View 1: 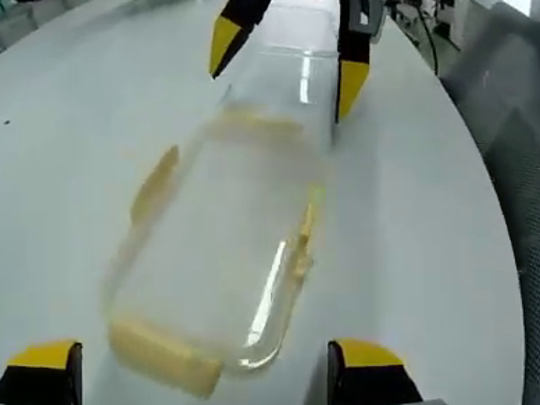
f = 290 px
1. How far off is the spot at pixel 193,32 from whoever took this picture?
Around 42.8 cm
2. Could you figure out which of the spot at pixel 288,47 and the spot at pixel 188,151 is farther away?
The spot at pixel 288,47
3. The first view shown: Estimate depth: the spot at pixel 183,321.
Around 15.3 cm
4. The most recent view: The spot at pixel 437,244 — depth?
Around 18.6 cm
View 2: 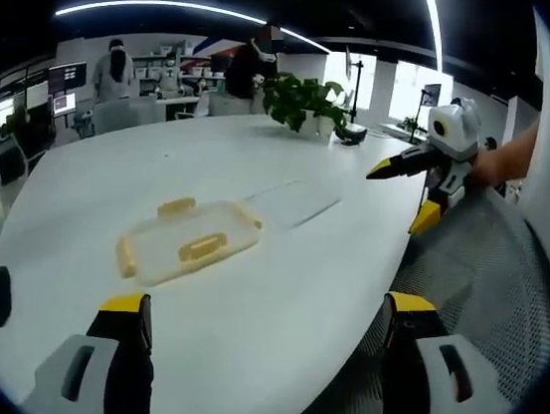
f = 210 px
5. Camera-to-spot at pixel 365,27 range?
Around 339.2 cm
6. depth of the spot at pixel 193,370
Around 13.2 cm
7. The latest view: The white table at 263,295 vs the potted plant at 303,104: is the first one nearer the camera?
Yes
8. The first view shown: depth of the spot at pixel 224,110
Around 27.4 cm
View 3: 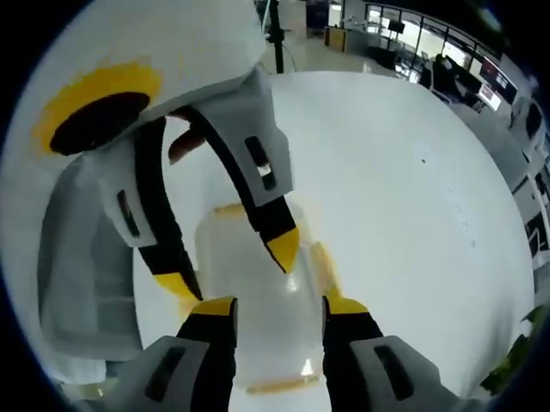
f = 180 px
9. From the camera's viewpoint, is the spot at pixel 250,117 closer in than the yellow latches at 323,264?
Yes
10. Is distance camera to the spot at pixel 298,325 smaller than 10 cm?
No
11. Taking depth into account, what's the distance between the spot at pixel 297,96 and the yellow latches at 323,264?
Around 41.8 cm
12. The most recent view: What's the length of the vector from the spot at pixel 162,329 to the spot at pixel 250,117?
Around 28.5 cm
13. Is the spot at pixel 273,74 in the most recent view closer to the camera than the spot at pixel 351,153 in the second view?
Yes
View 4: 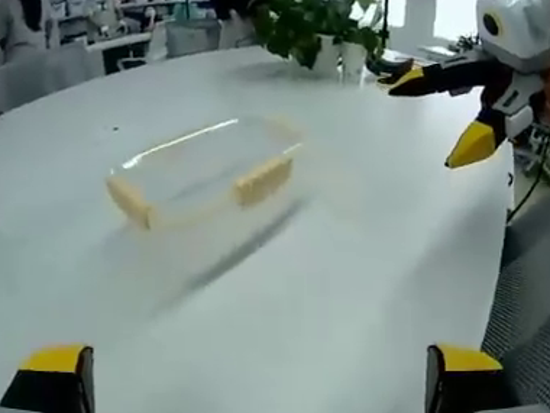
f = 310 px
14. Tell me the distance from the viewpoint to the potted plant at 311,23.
Around 70.9 cm
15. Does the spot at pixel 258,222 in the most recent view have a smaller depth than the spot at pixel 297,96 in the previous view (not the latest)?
Yes
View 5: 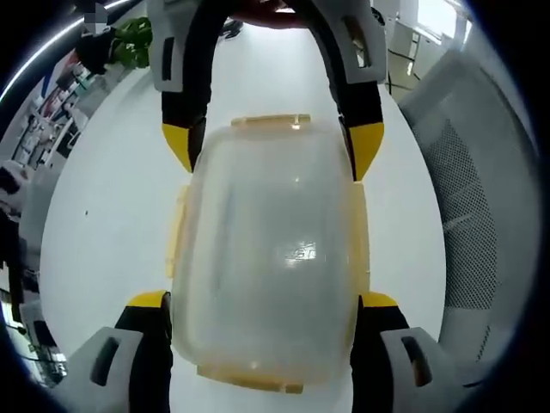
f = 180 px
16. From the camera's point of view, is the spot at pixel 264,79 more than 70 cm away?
No
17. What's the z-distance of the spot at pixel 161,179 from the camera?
Around 22.6 cm
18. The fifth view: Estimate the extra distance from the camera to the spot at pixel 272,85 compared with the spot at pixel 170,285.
Around 9.4 cm
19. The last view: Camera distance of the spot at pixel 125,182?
Around 24.7 cm
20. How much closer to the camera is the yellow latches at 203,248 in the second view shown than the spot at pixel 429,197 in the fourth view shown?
10.6 cm
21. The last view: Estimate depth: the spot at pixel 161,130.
Around 27.3 cm
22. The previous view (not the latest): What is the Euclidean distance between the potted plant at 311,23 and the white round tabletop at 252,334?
Around 77.2 cm
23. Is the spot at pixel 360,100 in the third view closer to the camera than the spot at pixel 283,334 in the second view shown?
No
